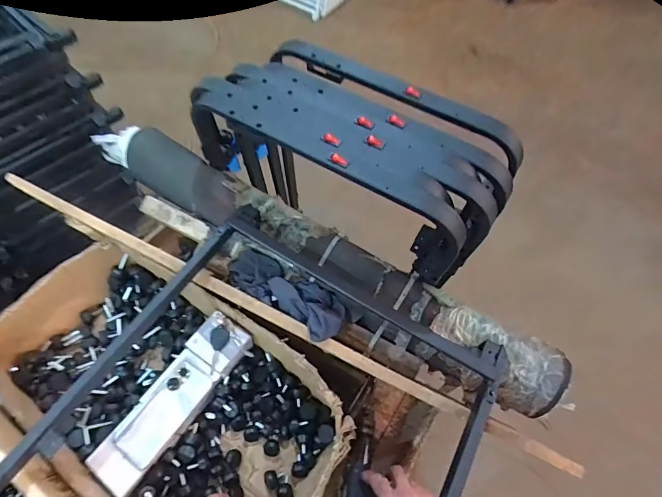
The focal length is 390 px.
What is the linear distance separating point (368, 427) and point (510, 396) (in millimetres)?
246

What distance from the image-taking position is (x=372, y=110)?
608mm

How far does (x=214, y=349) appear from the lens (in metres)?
0.65

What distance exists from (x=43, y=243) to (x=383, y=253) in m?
1.27

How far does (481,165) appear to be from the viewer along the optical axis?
0.59 metres

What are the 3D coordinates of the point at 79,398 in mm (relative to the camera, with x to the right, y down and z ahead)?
(-348, 206, 503)

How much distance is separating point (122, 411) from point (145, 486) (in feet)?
0.48

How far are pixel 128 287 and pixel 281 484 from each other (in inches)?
18.72

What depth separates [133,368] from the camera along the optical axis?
707 mm

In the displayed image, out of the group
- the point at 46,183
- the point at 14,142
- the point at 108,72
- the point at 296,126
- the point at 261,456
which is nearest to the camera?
the point at 296,126

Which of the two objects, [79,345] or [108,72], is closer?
[79,345]

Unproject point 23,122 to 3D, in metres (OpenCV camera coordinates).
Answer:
(-0.855, -0.352, 0.997)

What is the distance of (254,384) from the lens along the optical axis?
2.290 feet

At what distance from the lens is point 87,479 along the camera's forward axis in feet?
1.76

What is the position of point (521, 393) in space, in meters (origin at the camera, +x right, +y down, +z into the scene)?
(0.291, 0.223, 0.624)

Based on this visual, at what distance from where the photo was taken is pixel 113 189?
50.30 inches

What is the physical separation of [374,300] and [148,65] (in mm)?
2490

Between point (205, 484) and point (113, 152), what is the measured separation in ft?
2.25

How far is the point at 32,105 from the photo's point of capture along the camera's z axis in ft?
3.27

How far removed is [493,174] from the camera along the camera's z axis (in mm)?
584

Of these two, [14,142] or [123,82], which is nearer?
[14,142]

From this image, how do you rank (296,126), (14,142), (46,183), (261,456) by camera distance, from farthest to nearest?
(46,183) > (14,142) > (261,456) > (296,126)

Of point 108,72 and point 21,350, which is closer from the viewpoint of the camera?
point 21,350
